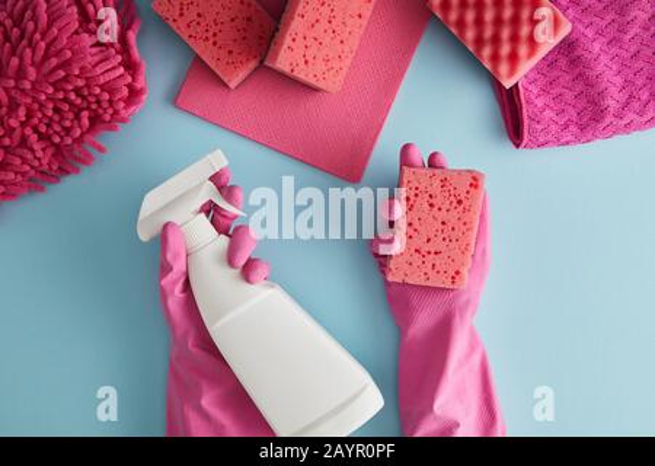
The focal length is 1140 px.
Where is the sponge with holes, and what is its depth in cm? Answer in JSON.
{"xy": [438, 226], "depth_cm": 97.1}
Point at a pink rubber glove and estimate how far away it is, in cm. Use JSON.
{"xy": [441, 342], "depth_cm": 99.7}
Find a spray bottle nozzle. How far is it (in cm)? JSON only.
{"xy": [182, 197], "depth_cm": 94.2}
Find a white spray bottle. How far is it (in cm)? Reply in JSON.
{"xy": [262, 324], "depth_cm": 94.5}
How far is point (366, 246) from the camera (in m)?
1.022
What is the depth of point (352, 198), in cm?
102.0
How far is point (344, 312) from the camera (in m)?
1.022
